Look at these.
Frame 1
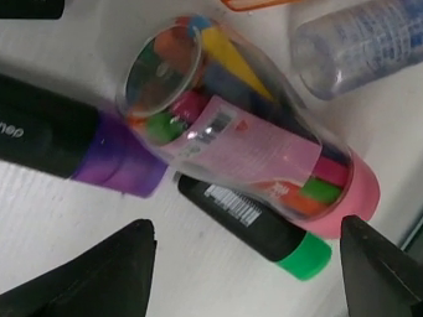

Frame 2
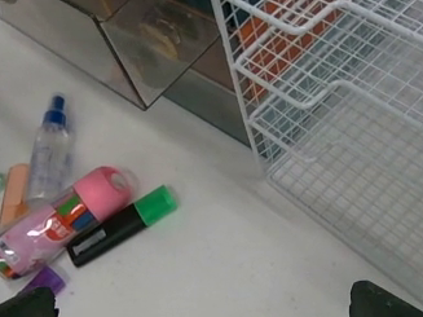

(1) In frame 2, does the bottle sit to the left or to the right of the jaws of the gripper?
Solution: left
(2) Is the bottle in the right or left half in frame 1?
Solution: right
